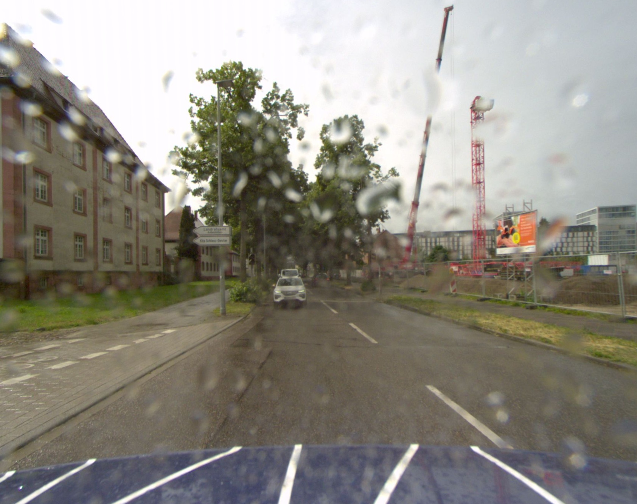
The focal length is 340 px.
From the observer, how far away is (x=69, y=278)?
21777 millimetres

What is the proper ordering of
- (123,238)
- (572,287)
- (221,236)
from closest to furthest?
(221,236), (123,238), (572,287)

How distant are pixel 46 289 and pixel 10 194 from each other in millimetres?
5765

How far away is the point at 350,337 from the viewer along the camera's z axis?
871cm

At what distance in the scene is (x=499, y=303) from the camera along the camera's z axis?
15898 millimetres

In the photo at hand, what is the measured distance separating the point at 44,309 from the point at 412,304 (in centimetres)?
1565

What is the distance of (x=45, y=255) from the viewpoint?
2004 cm

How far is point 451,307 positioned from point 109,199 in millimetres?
26998

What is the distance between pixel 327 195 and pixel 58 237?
18.7 m

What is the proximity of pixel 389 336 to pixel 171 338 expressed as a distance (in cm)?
566

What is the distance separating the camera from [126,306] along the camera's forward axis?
49.2 feet

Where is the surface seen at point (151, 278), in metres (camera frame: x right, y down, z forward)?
(-17.85, 2.82, 35.47)

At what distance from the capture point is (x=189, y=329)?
10041mm

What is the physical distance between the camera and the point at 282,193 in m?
28.6

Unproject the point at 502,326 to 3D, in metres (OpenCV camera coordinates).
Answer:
(5.16, 2.12, 9.92)

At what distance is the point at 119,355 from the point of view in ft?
21.9

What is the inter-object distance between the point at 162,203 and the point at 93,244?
51.5ft

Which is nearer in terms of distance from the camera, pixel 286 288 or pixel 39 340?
pixel 39 340

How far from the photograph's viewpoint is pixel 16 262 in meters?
17.4

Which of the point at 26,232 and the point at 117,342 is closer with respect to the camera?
the point at 117,342

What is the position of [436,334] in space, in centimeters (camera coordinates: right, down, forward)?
(322, 228, 959)

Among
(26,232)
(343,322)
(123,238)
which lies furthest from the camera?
(123,238)

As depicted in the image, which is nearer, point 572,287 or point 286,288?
point 286,288
